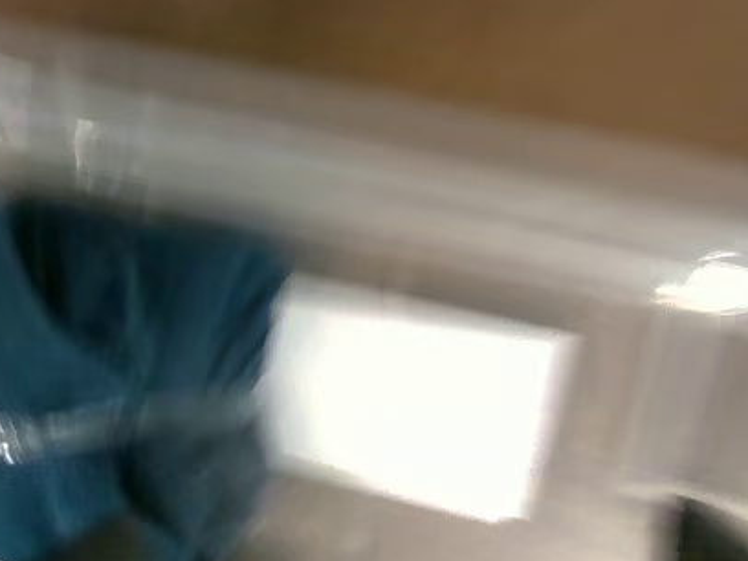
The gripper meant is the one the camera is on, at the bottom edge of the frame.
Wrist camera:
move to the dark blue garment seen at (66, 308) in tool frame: Left 0.091 m / up 0.003 m / forward 0.085 m.
